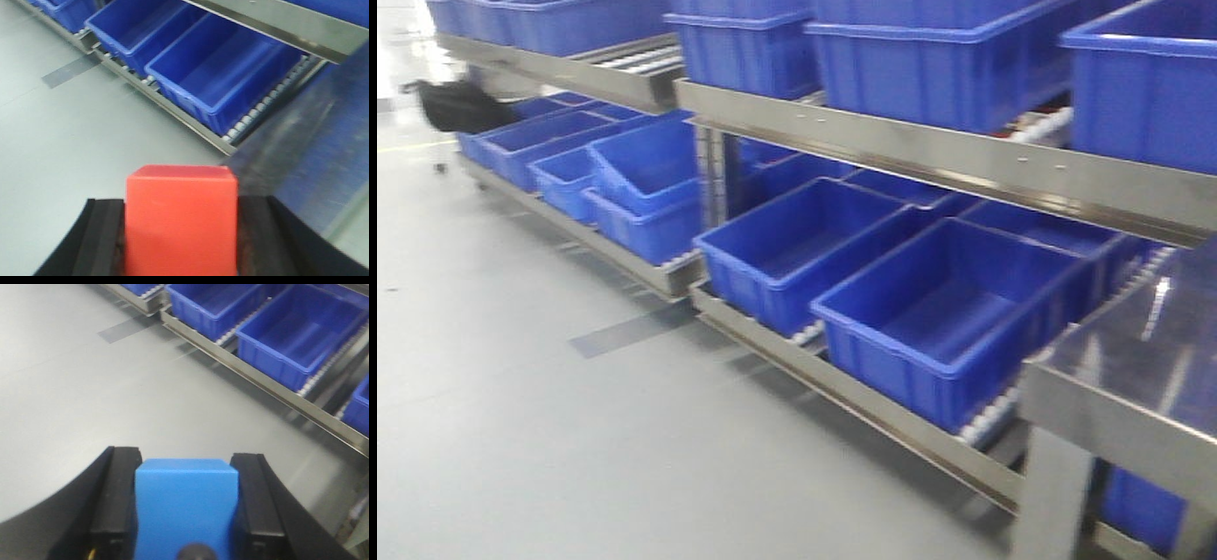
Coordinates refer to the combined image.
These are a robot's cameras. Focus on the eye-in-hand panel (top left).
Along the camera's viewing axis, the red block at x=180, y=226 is 4 inches out.
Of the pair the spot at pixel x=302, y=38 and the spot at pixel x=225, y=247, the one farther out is the spot at pixel x=302, y=38.
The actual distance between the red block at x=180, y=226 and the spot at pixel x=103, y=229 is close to 1 inch.
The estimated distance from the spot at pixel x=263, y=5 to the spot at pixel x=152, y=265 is 23 inches.
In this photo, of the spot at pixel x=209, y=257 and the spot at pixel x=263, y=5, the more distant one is the spot at pixel x=263, y=5.
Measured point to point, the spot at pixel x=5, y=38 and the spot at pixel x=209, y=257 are 56 inches apart.
